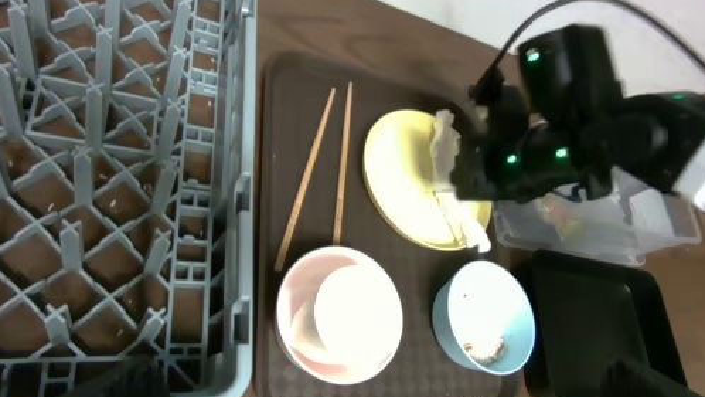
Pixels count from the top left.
* **the surface at (x=310, y=104) depth value:** 53.4 cm
* **the surface at (x=164, y=131) ↔ the surface at (x=160, y=114) distance:** 5.2 cm
* **Euclidean the surface at (x=125, y=56)–the surface at (x=157, y=151):** 10.0 cm
* **depth reading for the surface at (x=164, y=131):** 39.0 cm
* **camera range to the surface at (x=157, y=151):** 41.1 cm
* **line length the surface at (x=310, y=104) to the surface at (x=609, y=88):** 30.8 cm
* **the surface at (x=125, y=56) observed depth:** 43.7 cm
* **depth at the surface at (x=609, y=88):** 35.7 cm
